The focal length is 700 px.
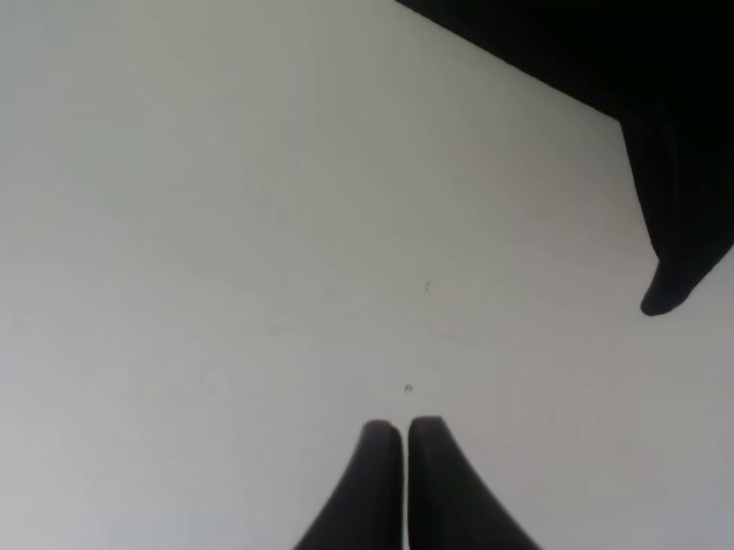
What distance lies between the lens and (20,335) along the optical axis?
0.689 feet

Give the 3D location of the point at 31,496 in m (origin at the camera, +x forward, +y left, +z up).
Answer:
(0.218, 0.104, -0.068)

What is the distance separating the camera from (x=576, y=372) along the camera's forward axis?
224 millimetres

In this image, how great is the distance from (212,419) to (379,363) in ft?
0.180

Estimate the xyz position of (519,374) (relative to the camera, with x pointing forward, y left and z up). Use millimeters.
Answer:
(222, -49, -32)

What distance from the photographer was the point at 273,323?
0.703 ft

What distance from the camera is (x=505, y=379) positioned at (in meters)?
0.222

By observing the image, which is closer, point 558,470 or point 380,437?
point 380,437

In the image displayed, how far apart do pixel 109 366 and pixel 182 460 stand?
3.7 cm

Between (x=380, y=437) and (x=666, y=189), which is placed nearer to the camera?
(x=380, y=437)

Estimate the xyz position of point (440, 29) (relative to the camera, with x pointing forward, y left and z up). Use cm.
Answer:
(20.3, -2.1, 7.1)

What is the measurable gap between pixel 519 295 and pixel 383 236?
0.153 ft

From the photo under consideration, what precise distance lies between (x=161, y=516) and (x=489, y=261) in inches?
5.14

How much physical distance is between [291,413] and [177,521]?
5.0 cm

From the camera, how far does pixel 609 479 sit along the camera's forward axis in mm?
232

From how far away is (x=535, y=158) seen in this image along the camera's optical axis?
0.211 metres

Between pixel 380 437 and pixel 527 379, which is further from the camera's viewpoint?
pixel 527 379

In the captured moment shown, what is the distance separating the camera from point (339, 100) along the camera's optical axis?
0.673ft

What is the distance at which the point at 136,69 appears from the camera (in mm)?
200

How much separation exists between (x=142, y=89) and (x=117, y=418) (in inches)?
3.89

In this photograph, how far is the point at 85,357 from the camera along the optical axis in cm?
21.2
